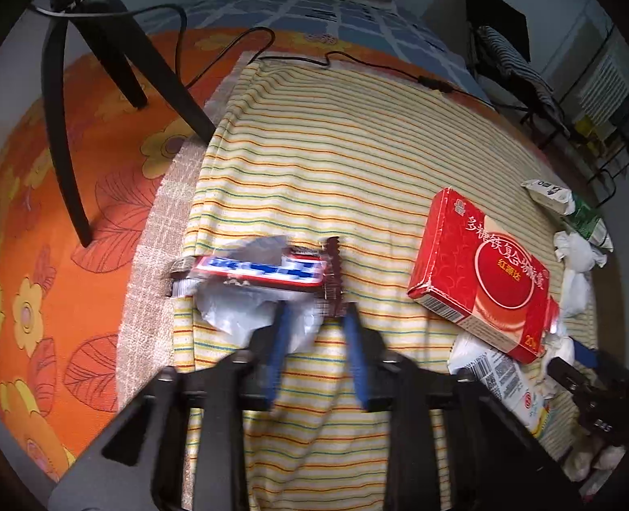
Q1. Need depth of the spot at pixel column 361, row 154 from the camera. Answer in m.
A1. 0.178

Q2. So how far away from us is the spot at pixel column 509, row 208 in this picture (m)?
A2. 0.205

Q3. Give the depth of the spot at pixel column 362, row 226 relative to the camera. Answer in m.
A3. 0.156

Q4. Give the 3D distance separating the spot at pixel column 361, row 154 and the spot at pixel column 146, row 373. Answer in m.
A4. 0.208

